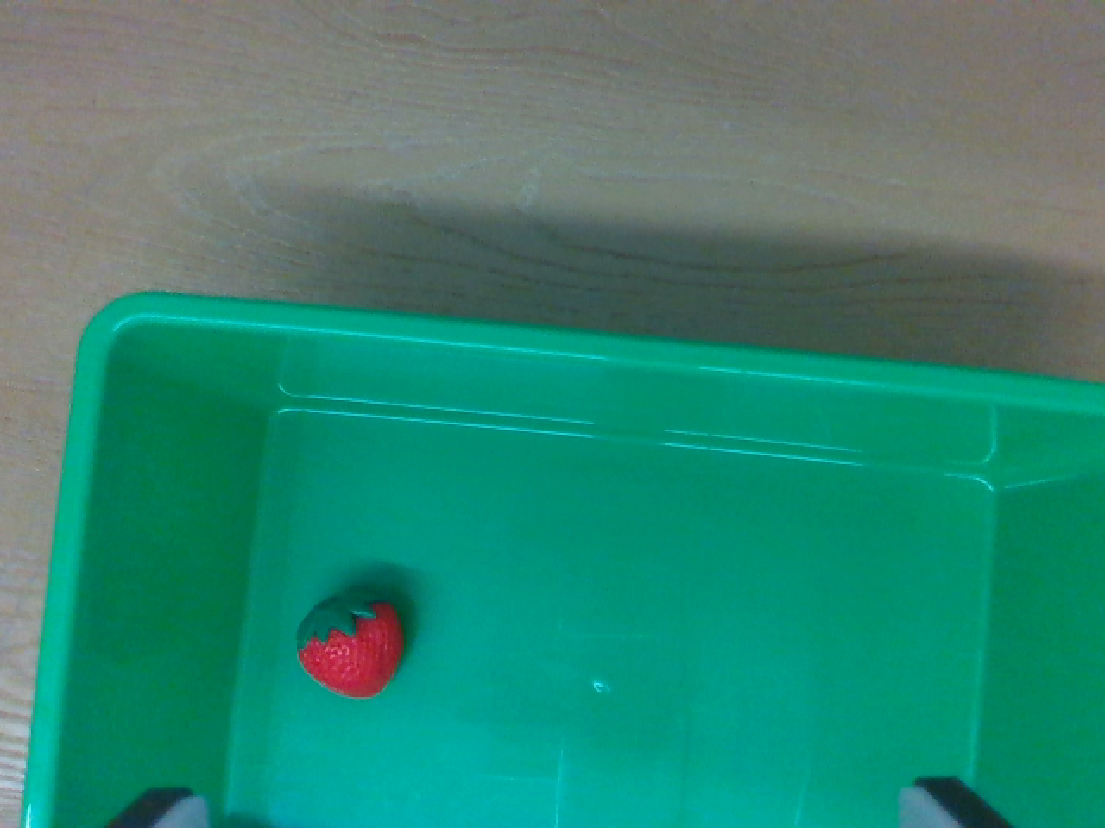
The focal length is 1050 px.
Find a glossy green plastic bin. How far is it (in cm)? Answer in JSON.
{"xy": [708, 585], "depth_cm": 49.5}
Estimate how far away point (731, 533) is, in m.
0.496
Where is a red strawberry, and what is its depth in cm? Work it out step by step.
Location: (351, 637)
Opposite edges: (304, 619), (397, 665)
Apparent size = √((397 − 304)² + (665 − 619)²) = 104 px
Actual size ≈ 4.6 cm
Distance from the camera = focal length × actual size / apparent size = 1050 × 4.6 / 104 = 46.4 cm
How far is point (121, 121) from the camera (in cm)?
51.8
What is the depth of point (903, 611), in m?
0.492
